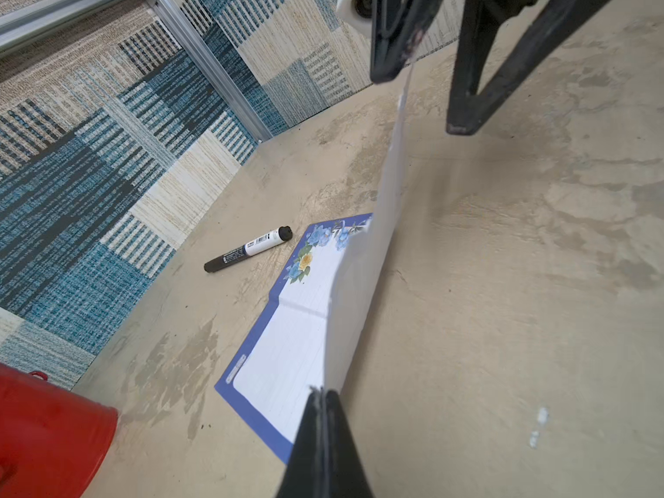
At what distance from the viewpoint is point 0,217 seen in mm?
411

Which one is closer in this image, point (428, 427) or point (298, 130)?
point (428, 427)

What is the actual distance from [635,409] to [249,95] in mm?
768

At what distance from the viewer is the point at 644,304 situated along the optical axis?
0.421ft

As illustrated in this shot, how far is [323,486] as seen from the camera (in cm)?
6.4

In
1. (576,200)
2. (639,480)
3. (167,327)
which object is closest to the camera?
(639,480)

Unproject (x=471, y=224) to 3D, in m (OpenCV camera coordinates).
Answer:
(0.095, -0.016, 0.203)

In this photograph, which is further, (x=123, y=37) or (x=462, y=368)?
(x=123, y=37)

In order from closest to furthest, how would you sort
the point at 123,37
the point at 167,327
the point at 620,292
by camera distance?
1. the point at 620,292
2. the point at 167,327
3. the point at 123,37

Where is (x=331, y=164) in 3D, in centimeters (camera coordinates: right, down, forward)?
(-0.2, -11.0, 39.8)

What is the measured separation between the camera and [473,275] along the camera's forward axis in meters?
0.180

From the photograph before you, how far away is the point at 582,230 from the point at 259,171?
51.5cm

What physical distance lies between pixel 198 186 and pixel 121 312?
27.6 centimetres

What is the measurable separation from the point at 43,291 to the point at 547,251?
2.064 feet

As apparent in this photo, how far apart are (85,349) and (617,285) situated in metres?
0.640

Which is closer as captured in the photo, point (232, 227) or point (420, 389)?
point (420, 389)

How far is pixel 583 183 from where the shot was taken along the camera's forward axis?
0.177 meters

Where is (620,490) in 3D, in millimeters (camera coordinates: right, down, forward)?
(96, 75, 103)

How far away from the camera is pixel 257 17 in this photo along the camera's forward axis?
1.786 ft

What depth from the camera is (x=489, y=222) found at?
0.196 metres

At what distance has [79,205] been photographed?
48.2cm

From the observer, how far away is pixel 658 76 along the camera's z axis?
0.631 feet

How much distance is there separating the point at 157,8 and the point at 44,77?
0.268m
